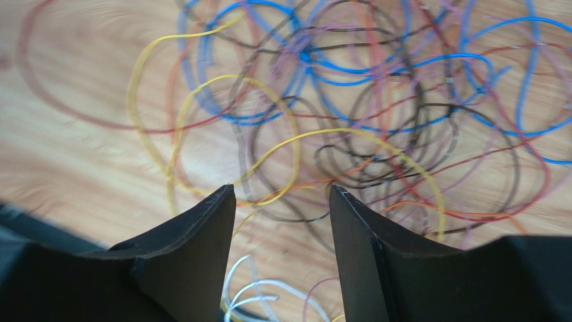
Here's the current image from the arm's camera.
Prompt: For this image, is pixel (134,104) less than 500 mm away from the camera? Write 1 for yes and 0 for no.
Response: 1

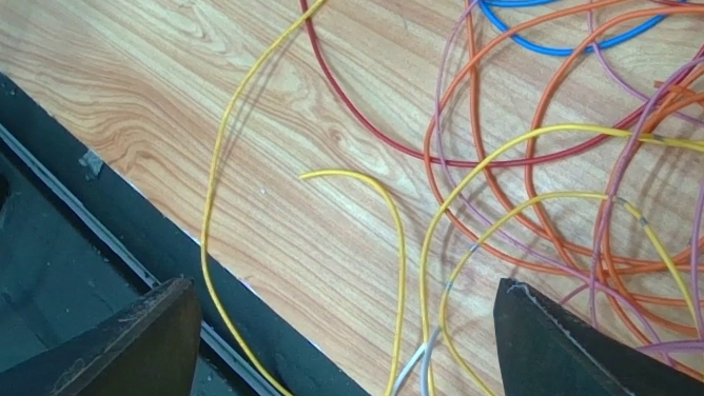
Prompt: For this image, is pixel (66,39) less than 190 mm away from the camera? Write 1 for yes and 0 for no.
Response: 0

